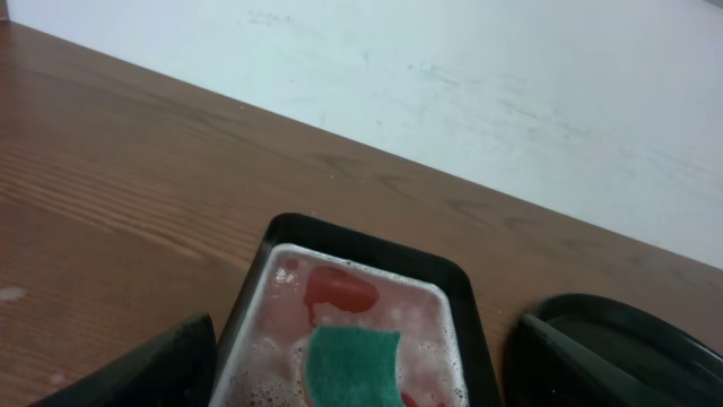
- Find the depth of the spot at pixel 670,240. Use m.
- Its depth is about 0.685 meters.
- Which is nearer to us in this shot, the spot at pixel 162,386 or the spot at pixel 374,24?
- The spot at pixel 162,386 is nearer.
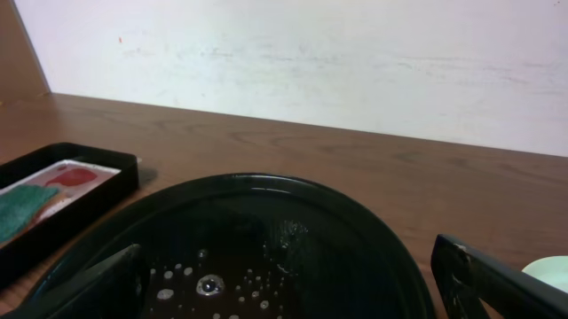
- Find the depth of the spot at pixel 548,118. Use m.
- Its depth is about 0.497 meters.
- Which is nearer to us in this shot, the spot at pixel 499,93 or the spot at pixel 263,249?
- The spot at pixel 263,249 is nearer.
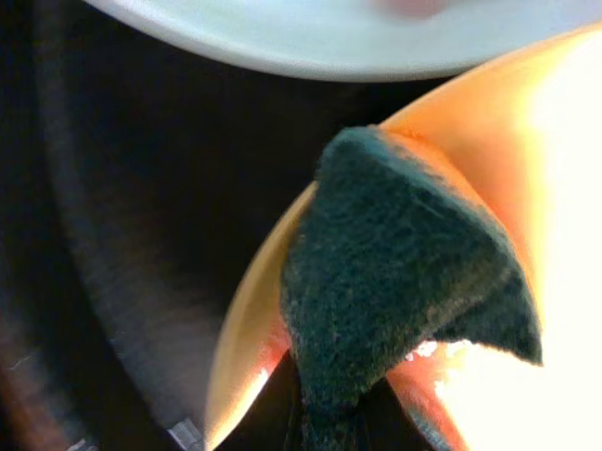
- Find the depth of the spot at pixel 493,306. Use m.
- Its depth is about 0.077 meters.
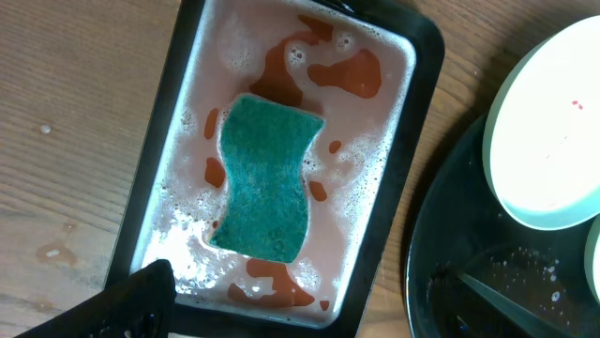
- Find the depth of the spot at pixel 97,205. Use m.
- Its depth is about 0.232 meters.
